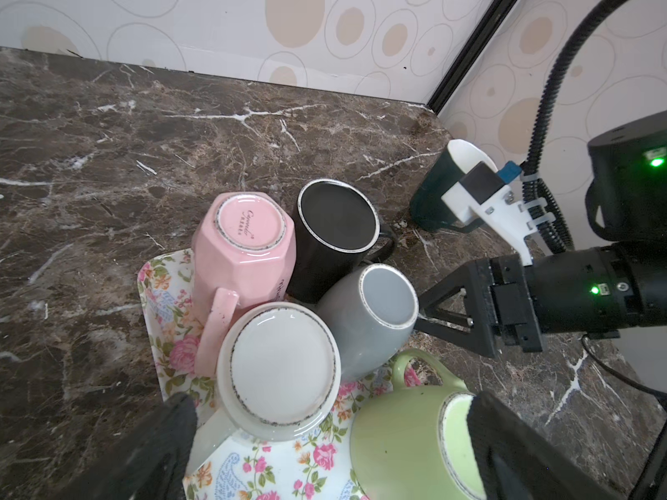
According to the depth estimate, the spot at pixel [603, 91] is 49 centimetres from the camera.
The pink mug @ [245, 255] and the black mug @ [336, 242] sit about 8 centimetres from each other.
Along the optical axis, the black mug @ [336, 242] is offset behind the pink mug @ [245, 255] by 5 centimetres.
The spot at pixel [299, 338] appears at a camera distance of 19 centimetres.
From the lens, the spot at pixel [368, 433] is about 23 centimetres away.
